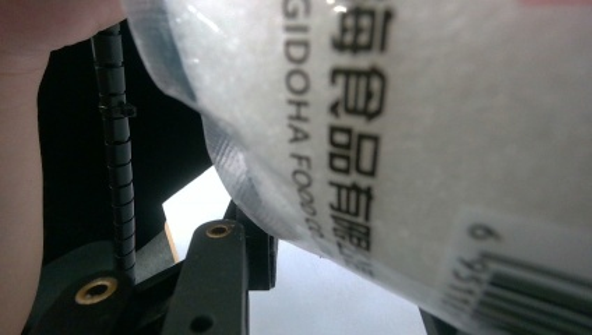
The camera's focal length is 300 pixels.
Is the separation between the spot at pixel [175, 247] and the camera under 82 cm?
Yep
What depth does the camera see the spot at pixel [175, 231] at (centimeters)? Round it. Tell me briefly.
Depth: 35 cm.
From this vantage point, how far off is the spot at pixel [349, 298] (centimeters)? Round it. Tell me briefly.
About 22 cm from the camera.
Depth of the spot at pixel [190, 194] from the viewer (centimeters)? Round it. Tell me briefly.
It's roughly 38 cm from the lens.
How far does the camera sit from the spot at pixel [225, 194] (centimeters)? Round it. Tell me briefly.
Approximately 35 cm.
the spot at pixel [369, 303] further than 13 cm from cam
Yep
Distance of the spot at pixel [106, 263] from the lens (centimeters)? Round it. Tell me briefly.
It's about 25 cm away.
